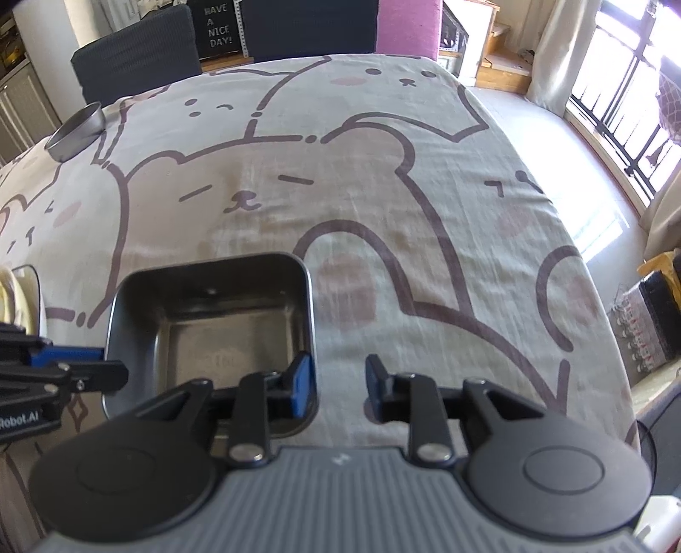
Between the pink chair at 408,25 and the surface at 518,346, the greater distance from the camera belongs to the pink chair at 408,25.
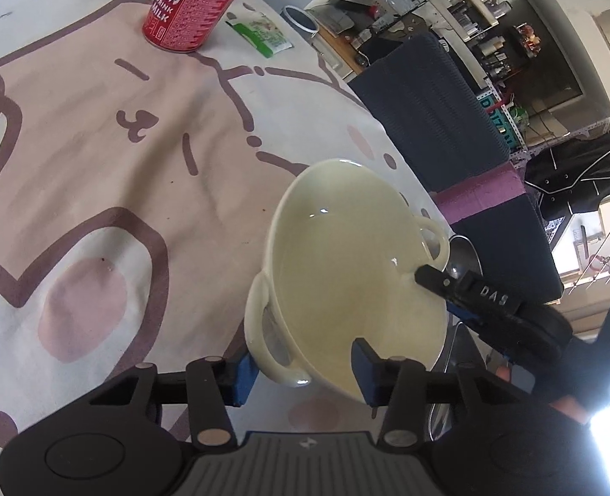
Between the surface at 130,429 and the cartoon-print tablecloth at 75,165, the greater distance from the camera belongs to the cartoon-print tablecloth at 75,165.
